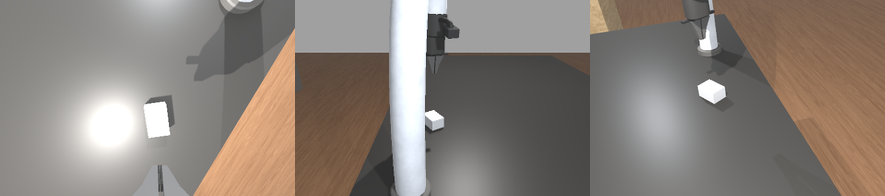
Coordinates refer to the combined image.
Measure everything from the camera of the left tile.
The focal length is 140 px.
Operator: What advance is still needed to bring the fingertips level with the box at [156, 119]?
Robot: The box at [156, 119] is 5.9 inches ahead.
